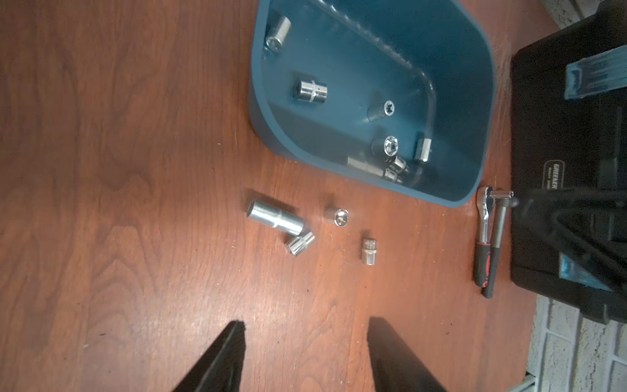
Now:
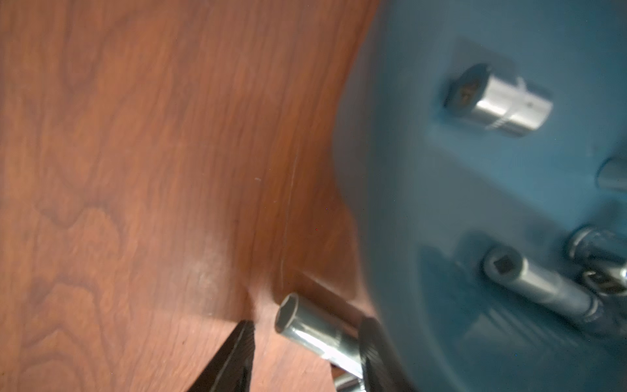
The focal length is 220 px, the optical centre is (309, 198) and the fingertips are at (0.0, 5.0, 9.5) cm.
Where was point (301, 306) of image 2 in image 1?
[257, 201]
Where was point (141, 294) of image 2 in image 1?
[166, 222]
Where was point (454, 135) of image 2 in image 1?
[304, 106]
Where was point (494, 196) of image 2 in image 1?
[330, 129]
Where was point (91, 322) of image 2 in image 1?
[137, 248]
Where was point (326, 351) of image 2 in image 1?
[274, 222]
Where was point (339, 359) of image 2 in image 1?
[282, 224]
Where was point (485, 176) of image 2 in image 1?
[323, 121]
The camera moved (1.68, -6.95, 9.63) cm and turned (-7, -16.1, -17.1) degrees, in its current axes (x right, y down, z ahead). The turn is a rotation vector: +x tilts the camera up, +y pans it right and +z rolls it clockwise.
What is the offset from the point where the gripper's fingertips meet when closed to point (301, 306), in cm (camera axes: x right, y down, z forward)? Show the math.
Match in image 1: (257, 201)
Lens distortion: small
With the camera's turn undone = (257, 201) rotated by (7, 16.1, 17.1) degrees = (324, 168)
Disparity in y = 168 − 306 = -138 px
Pixels from centre = 168 − 198 = -30 px
Depth = (focal length × move down − pixels from centre × move ahead) / disparity = (220 × (-6.95) − (-30) × 9.63) / (-138) = (-1529 − (-288.9)) / (-138) = -1240.1 / (-138) = 9.0 cm
Right of the camera ≈ -0.3 cm
Down from the camera ≈ 4.1 cm
Offset = (right, down, depth) − fingertips = (-0.3, 4.1, 9.0) − (0.0, 5.0, 9.5) = (-0.3, -0.9, -0.5) cm
Between the fingers? maybe
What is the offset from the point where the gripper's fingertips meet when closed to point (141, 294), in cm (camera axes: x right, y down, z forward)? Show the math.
Match in image 1: (166, 222)
Lens distortion: small
With the camera's turn undone = (166, 222) rotated by (7, 16.1, 17.1) degrees = (244, 165)
Disparity in y = 165 − 294 = -129 px
Pixels from centre = 165 − 198 = -33 px
Depth = (focal length × move down − pixels from centre × move ahead) / disparity = (220 × (-6.95) − (-33) × 9.63) / (-129) = (-1529 − (-317.79)) / (-129) = -1211.21 / (-129) = 9.4 cm
Right of the camera ≈ -7.2 cm
Down from the camera ≈ 3.8 cm
Offset = (right, down, depth) − fingertips = (-7.2, 3.8, 9.4) − (0.0, 5.0, 9.5) = (-7.2, -1.2, -0.1) cm
Between the fingers? no
